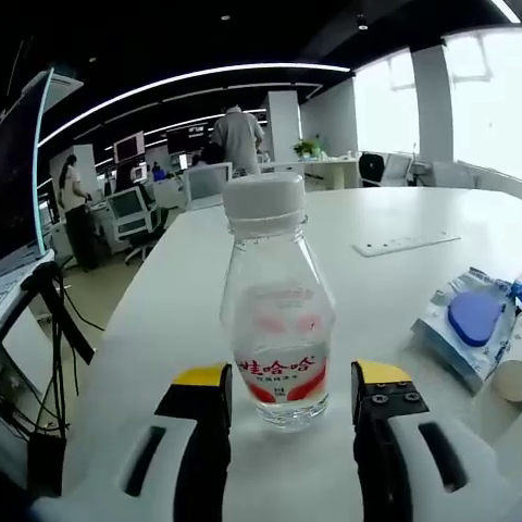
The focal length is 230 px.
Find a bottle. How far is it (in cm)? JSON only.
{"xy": [276, 310], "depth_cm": 9.1}
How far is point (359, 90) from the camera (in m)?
3.204
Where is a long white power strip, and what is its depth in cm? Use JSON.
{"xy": [380, 247], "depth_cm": 41.7}
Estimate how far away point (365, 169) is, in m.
2.246
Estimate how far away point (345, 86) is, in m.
3.504
